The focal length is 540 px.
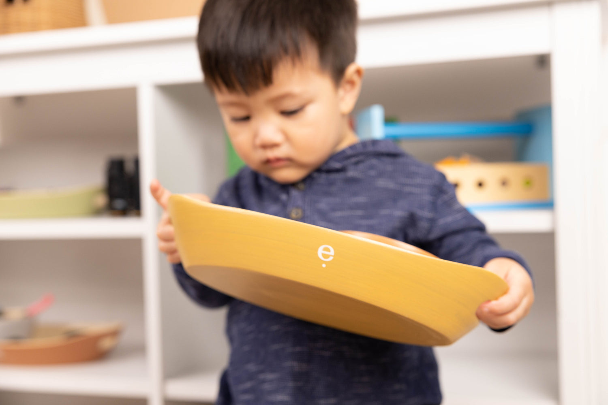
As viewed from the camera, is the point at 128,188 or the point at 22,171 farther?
the point at 22,171

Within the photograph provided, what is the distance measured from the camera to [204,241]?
445 millimetres

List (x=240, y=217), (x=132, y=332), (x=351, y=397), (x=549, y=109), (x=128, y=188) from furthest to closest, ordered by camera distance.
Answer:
(x=132, y=332), (x=128, y=188), (x=549, y=109), (x=351, y=397), (x=240, y=217)

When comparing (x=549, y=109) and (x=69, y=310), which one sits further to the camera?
(x=69, y=310)

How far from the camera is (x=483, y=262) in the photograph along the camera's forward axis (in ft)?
2.02

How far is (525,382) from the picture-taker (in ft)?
3.00

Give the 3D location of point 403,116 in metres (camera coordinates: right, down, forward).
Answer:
(0.22, -0.19, 1.21)

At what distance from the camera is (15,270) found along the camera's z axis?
1.43 meters

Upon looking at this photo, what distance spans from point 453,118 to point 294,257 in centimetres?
89

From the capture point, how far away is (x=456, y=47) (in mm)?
785

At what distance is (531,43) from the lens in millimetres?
762

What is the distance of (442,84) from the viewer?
39.5 inches

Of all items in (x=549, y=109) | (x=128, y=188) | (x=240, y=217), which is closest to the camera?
(x=240, y=217)

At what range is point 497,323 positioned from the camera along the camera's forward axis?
52 centimetres

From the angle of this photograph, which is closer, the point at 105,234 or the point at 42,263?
the point at 105,234

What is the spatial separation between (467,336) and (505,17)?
0.71 metres

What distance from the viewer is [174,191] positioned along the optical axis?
37.4 inches

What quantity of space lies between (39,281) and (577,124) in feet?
4.29

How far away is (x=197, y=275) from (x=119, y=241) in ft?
3.03

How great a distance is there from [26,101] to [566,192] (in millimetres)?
1082

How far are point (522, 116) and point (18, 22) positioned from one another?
0.97m

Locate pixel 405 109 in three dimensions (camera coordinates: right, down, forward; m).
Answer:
(0.23, -0.21, 1.20)

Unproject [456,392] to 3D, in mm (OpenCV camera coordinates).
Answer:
(248, 309, 875)
